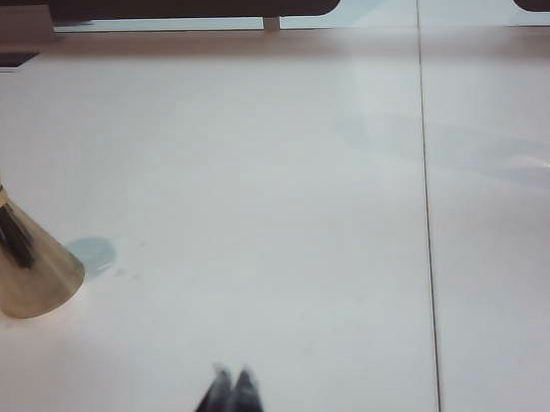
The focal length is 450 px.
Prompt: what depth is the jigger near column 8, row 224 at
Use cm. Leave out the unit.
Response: 25.1

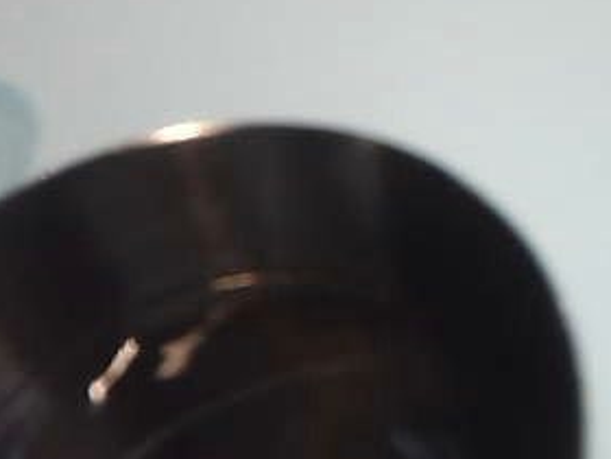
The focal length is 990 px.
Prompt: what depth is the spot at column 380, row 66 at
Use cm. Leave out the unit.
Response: 26.3

